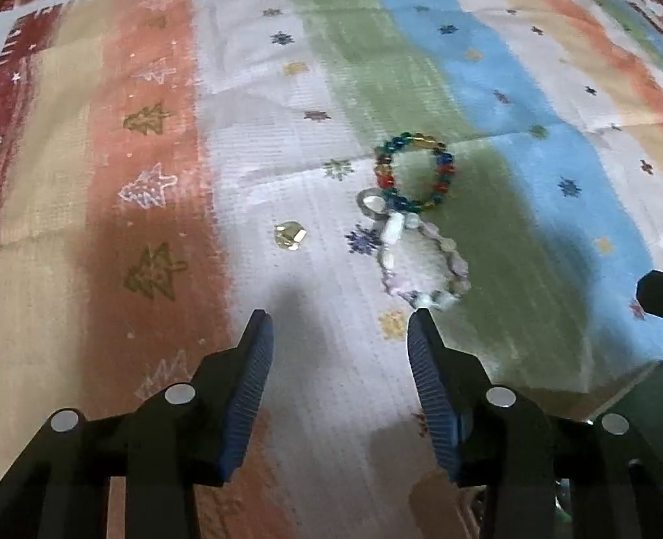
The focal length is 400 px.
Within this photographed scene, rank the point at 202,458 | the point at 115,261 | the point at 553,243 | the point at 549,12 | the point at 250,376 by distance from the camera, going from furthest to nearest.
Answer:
the point at 549,12 → the point at 553,243 → the point at 115,261 → the point at 250,376 → the point at 202,458

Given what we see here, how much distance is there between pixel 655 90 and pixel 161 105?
2.130 ft

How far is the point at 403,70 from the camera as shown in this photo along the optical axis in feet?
1.096

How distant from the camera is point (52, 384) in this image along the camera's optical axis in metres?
0.186

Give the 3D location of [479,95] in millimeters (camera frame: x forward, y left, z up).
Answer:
(331, -140, 161)

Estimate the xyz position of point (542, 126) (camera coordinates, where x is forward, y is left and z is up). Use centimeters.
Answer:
(31.8, -19.8, 13.0)

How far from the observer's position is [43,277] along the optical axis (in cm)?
21.4

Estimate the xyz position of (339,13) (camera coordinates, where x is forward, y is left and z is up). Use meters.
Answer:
(0.370, -0.008, 0.278)

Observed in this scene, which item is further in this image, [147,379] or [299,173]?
[299,173]

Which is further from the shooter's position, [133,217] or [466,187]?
[466,187]

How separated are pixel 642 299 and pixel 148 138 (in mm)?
321

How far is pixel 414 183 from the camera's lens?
0.275m

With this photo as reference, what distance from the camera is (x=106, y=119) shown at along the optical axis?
0.900ft

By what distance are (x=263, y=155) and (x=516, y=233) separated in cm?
19.2

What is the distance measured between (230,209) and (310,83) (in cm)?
14.3

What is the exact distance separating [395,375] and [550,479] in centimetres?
16.1

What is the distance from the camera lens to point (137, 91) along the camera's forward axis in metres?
0.290

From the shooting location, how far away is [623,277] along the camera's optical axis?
25.7 cm

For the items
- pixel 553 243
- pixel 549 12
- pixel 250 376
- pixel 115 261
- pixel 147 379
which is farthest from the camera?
pixel 549 12

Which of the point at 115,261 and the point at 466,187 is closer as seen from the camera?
the point at 115,261

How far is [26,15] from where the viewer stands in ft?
1.130

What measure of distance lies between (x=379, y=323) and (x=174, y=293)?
4.73 inches

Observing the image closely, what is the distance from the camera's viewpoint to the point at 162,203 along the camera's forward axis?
0.247 m
